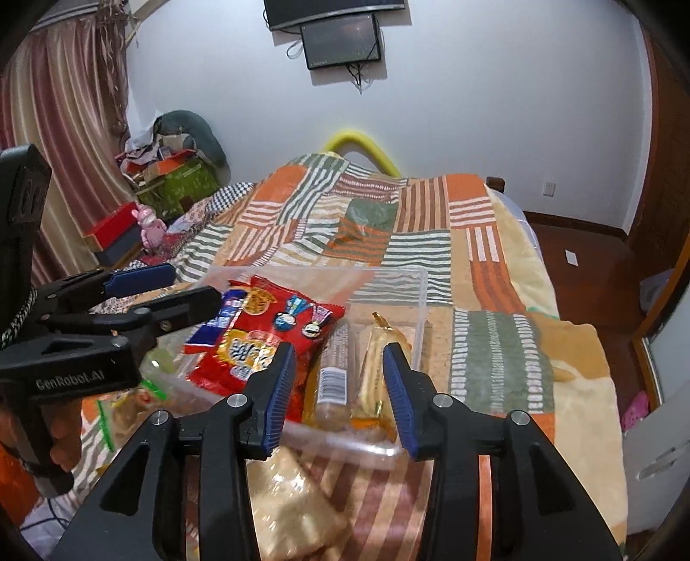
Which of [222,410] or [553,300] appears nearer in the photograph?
[222,410]

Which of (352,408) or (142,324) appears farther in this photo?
(352,408)

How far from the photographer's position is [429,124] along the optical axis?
1.186 metres

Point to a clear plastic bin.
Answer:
(421, 302)

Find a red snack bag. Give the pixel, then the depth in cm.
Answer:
(268, 341), 20.4 cm

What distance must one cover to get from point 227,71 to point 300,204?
1357mm

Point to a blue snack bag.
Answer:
[220, 322]

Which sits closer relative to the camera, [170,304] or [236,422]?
[236,422]

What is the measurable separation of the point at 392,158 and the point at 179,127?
1.379m

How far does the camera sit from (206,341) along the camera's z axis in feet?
0.733

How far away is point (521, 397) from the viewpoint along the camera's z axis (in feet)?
0.542

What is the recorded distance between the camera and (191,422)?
68mm

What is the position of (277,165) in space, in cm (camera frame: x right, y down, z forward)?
(-38.2, -77.8, 155.5)

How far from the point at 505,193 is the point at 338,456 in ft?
5.562

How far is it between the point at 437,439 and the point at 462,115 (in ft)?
5.083

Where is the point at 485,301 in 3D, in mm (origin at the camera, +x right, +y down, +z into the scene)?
(178, 17, 284)

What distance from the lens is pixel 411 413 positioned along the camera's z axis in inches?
2.95

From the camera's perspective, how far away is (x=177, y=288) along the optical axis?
1.570ft

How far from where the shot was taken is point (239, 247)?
24.14 inches

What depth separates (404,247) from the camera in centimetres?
49.2
